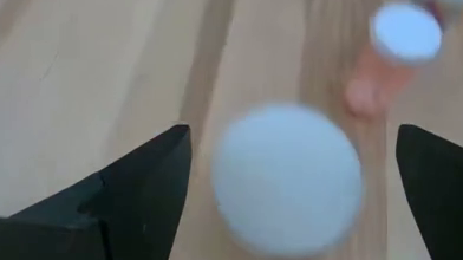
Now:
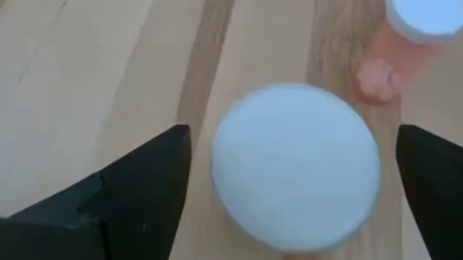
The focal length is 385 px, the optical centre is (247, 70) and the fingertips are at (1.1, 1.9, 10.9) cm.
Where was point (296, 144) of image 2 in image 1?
[287, 160]
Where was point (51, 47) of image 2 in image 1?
[61, 60]
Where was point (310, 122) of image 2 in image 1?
[299, 140]
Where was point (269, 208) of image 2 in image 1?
[263, 216]
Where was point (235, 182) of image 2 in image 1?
[234, 192]
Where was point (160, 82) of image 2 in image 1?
[162, 93]
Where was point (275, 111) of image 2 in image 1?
[269, 129]
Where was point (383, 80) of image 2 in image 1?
[369, 97]
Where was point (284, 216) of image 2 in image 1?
[275, 224]
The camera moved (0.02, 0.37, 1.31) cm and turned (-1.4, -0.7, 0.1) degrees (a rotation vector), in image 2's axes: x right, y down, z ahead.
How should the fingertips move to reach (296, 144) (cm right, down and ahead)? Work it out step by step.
Match in image 1: (287, 160)
Lens distortion: small
Without the rotation = (287, 160) rotated by (1.4, 0.7, -0.1) degrees = (292, 150)
Shift in y = 150 - 144 = 6 px, too small to triangulate
Estimated depth ~ 10.2 cm
Right of the camera = (x - centre x) * depth / focal length = (296 - 247) * 10.2 / 385 = 1.3 cm
Down from the camera = (y - centre y) * depth / focal length = (144 - 70) * 10.2 / 385 = 2.0 cm
Offset = (right, down, depth) - fingertips = (1.3, 2.0, 10.2) - (1.1, 1.9, 10.9) = (0.2, 0.1, -0.7) cm
Between the fingers? yes
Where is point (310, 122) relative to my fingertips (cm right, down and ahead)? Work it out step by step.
Match in image 1: (299, 140)
Lens distortion: small
Without the rotation = (299, 140) rotated by (1.4, 0.7, -0.1) degrees = (304, 130)
Shift in y = 130 - 122 = 8 px, too small to triangulate
Estimated depth ~ 10.5 cm
Right of the camera = (x - centre x) * depth / focal length = (310 - 247) * 10.5 / 385 = 1.7 cm
Down from the camera = (y - centre y) * depth / focal length = (122 - 70) * 10.5 / 385 = 1.4 cm
Offset = (right, down, depth) - fingertips = (1.7, 1.4, 10.5) - (1.1, 1.9, 10.9) = (0.6, -0.5, -0.4) cm
Between the fingers? yes
